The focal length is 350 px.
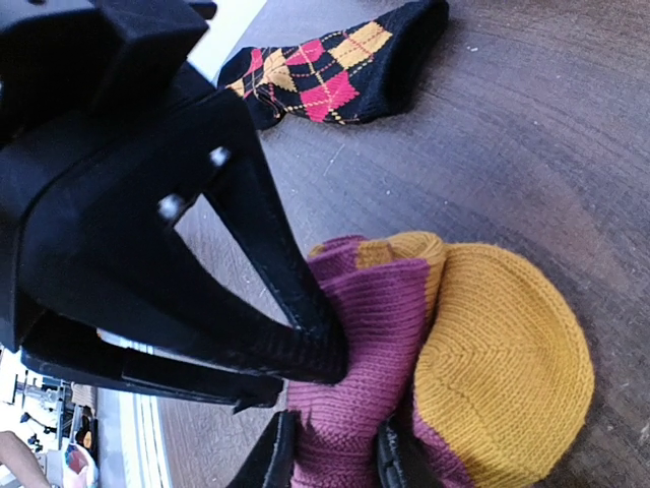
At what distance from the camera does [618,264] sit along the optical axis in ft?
0.205

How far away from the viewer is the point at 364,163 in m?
0.146

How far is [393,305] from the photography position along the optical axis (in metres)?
0.082

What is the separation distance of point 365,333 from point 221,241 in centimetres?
17.4

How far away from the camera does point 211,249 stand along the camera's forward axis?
0.799 feet

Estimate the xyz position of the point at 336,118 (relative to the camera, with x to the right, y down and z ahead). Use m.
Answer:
(0.003, -0.060, 0.161)

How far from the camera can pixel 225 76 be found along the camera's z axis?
1.142 feet

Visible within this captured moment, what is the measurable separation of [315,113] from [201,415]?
189mm

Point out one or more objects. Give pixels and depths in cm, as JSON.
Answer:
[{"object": "black argyle sock", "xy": [325, 66], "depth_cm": 19.4}, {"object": "pink sock", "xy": [376, 346], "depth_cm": 8.3}]

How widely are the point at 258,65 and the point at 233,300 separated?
1.053 feet

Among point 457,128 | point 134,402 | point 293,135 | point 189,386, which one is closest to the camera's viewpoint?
point 189,386

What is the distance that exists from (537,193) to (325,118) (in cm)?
11.4

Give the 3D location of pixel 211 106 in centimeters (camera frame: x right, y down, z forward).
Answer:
(-2.5, -2.8, 6.5)

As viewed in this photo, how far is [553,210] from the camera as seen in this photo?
80 millimetres

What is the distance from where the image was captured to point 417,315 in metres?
0.083

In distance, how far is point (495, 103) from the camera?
10.4 centimetres

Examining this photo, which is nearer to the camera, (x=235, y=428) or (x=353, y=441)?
(x=353, y=441)

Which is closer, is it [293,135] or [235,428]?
[235,428]
